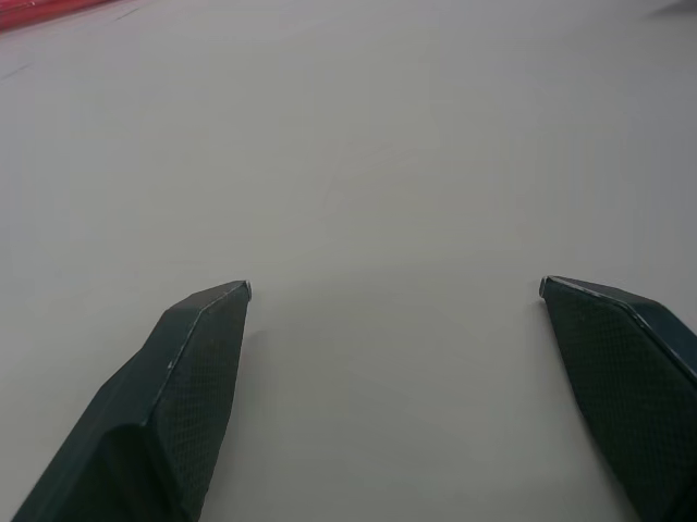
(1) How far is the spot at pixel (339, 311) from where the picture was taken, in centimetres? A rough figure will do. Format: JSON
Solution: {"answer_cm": 11}
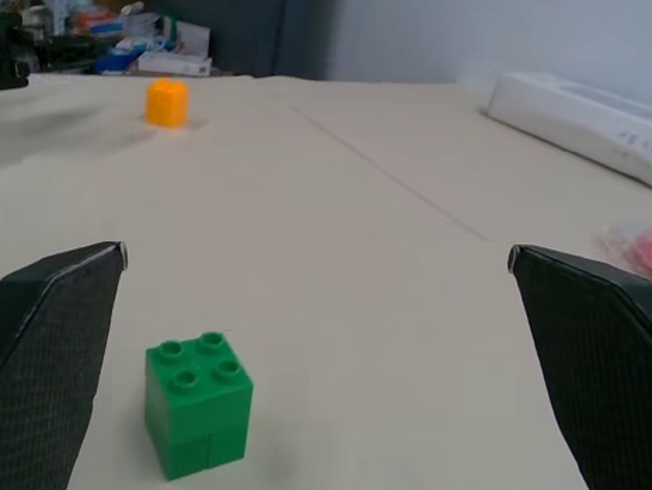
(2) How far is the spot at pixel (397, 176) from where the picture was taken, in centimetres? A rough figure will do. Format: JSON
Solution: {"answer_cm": 51}
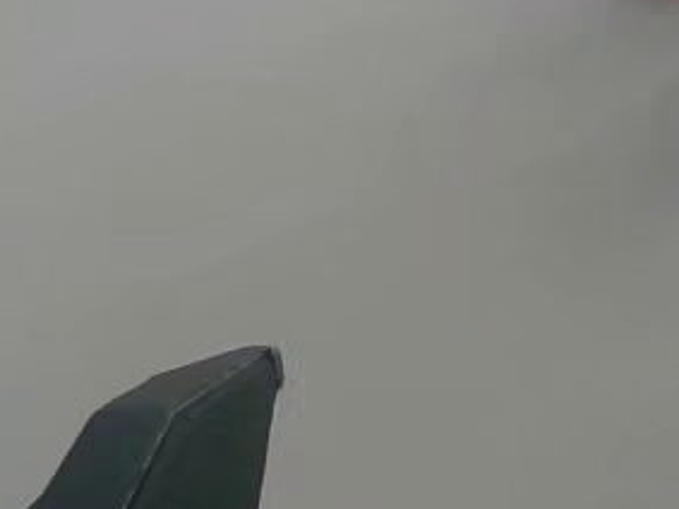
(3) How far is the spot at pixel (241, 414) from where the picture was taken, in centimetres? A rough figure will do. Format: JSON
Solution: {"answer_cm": 9}
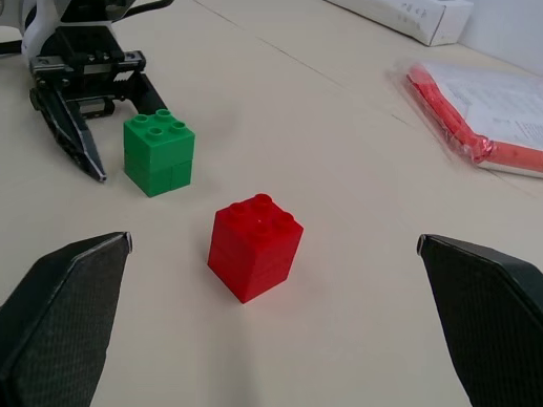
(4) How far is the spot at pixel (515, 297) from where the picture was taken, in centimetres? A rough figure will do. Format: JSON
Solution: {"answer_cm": 7}
